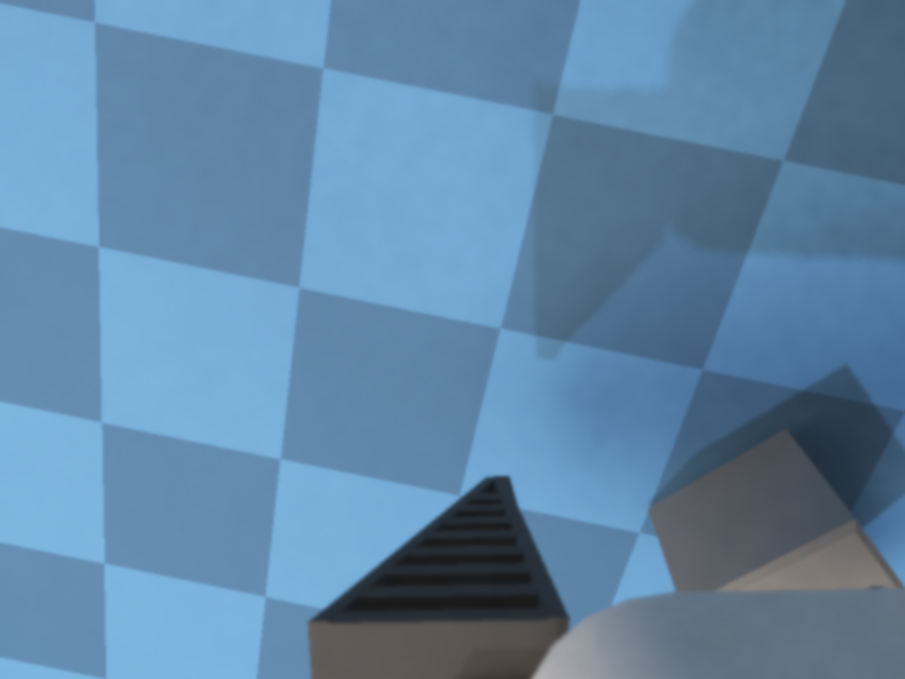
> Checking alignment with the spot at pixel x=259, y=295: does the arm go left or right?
left
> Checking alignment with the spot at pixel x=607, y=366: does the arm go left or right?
left
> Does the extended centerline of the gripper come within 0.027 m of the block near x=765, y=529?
yes
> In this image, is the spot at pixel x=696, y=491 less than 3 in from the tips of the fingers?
yes
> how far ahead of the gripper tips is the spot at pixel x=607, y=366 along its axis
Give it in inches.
approximately 1.3 in
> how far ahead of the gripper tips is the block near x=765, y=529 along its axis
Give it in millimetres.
approximately 8 mm
